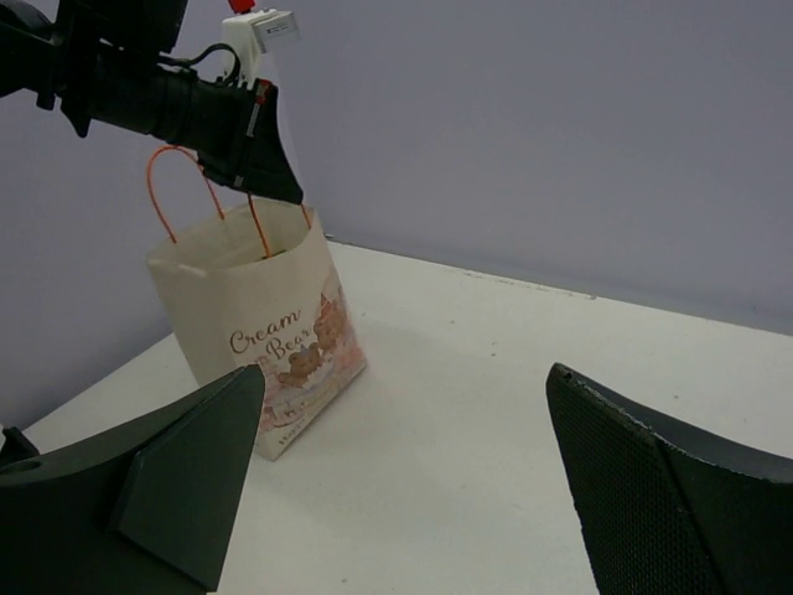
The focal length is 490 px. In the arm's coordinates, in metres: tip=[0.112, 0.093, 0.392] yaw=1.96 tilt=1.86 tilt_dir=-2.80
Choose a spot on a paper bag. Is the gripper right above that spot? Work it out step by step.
Paper bag: at (240, 306)
Where the gripper would land: below the image
Gap right in the image ~ -0.199 m
Gap up in the image ~ 0.311 m
Image right, in the arm's axes = (cos(yaw), sin(yaw)) = (cos(1.96), sin(1.96)) = (-0.379, 0.925)
Image up, in the arm's axes = (-sin(yaw), cos(yaw)) = (-0.925, -0.379)
Move = gap right * image right + gap up * image up = -0.199 * (-0.379, 0.925) + 0.311 * (-0.925, -0.379) = (-0.212, -0.302) m
Target = tip + move = (0.112, 0.093) + (-0.212, -0.302) = (-0.100, -0.209) m
Length of the move = sqrt((-0.212)**2 + (-0.302)**2) = 0.369 m
Lined up (within 0.02 m)? 0.369 >= 0.02, so no
